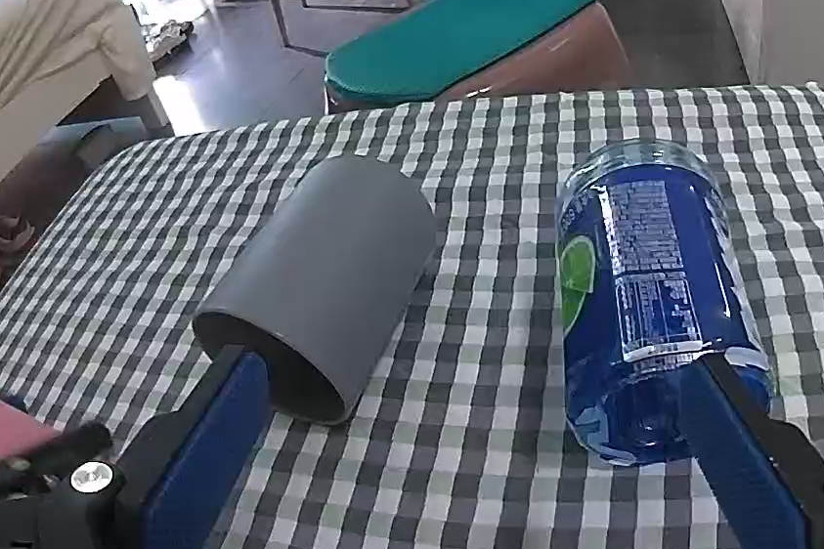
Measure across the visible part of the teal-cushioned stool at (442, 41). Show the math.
Actual size ≈ 30.8 cm
Endpoints: (334, 50), (613, 27)
Apparent size = √((613 - 334)² + (50 - 27)²) = 280 px
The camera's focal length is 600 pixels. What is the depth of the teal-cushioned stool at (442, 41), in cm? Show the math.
Depth = focal length · actual size / apparent size = 600 · 30.8 / 280 = 66.0 cm
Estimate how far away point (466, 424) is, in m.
0.22
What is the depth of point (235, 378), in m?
0.10
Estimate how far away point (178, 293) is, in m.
0.31
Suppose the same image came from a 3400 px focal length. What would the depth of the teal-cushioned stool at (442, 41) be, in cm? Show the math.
Depth = focal length · actual size / apparent size = 3400 · 30.8 / 280 = 374.0 cm
